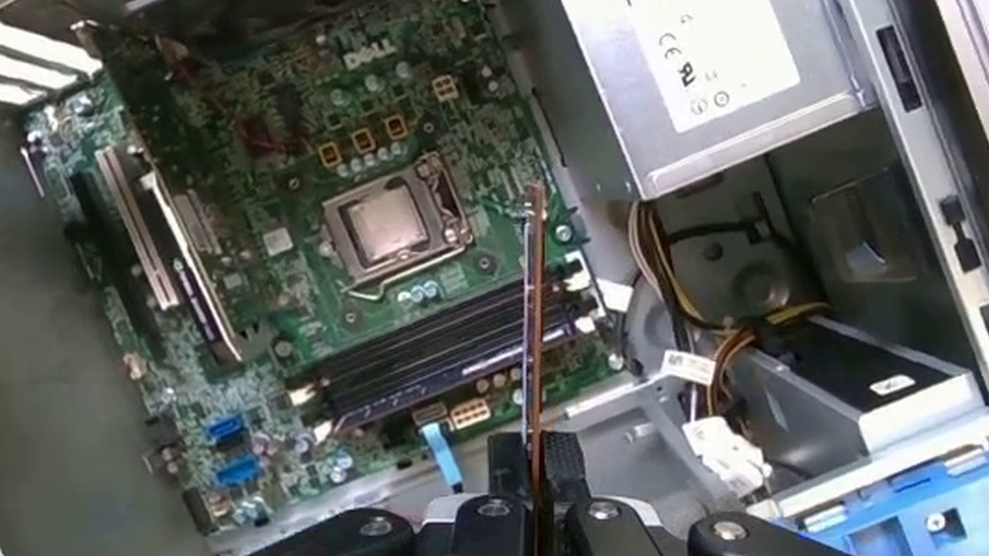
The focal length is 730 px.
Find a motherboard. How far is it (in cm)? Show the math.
Pixel: (293, 214)
Opposite edges: (104, 306), (540, 134)
Size in the image = sqrt((540 - 104)^2 + (306 - 134)^2) = 469 px
Physical size ≈ 24.6 cm
Distance from the camera = focal length * physical size / size in the image = 730 * 24.6 / 469 = 38.3 cm
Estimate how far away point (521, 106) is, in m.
0.38
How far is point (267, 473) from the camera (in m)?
0.39
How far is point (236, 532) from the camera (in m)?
0.39
